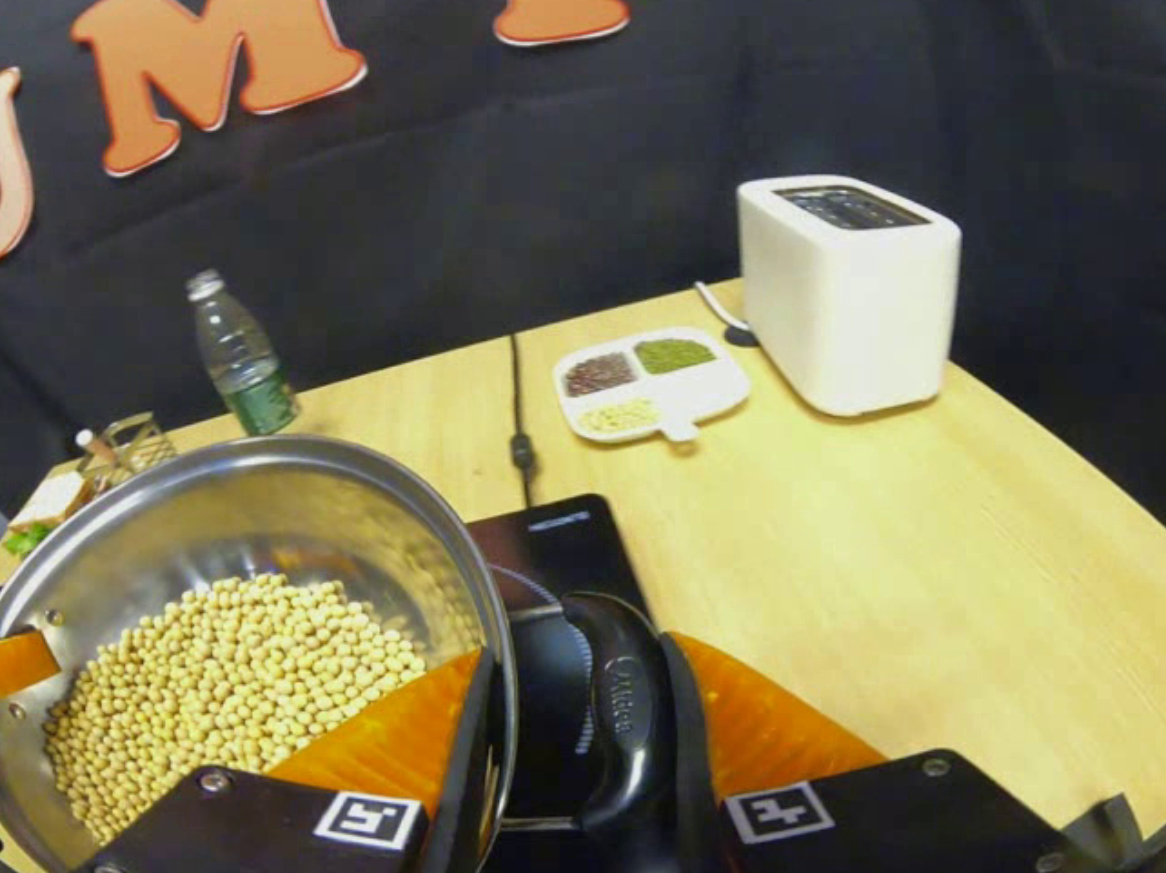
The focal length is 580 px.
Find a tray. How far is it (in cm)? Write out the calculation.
Position in the image: (651, 383)
Opposite edges: (561, 409), (740, 370)
Size in the image = √((740 - 561)² + (409 - 370)²) = 183 px
True size ≈ 15.6 cm
Distance = focal length · true size / size in the image = 580 · 15.6 / 183 = 49.4 cm
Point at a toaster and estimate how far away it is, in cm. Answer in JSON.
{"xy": [852, 289], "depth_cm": 32.8}
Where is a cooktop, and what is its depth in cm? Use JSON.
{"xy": [560, 554], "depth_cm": 30.1}
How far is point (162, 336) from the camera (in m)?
0.671
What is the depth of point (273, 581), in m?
0.235
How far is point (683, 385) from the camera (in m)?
0.475
